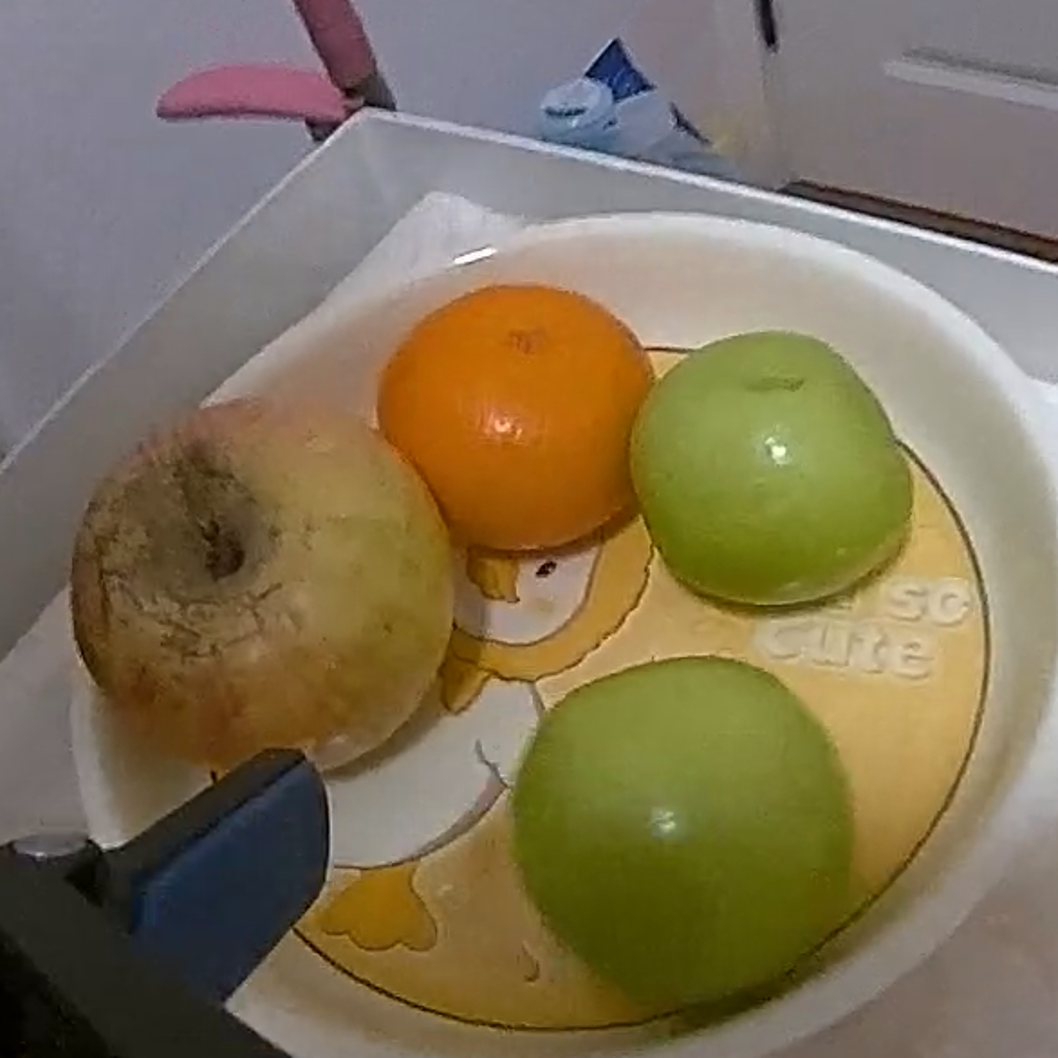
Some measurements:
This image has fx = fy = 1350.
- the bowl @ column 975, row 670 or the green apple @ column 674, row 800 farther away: bowl
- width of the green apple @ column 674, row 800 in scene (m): 0.05
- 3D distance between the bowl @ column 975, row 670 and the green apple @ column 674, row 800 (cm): 8
